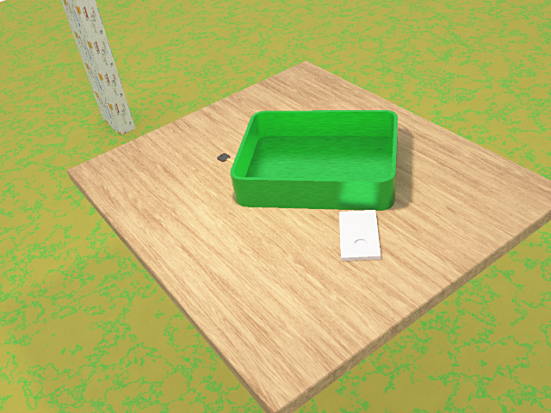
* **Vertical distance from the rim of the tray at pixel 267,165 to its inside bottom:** 6 cm
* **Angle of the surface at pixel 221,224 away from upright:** 90 degrees
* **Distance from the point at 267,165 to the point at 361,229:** 29 cm
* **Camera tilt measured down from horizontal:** 40 degrees
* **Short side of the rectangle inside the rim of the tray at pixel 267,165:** 24 cm
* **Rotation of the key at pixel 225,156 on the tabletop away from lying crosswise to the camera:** 44 degrees
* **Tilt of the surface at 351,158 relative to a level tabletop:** 0 degrees
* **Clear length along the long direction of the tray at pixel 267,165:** 31 cm
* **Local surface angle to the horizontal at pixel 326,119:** 90 degrees
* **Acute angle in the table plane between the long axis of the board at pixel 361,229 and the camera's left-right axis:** 87 degrees
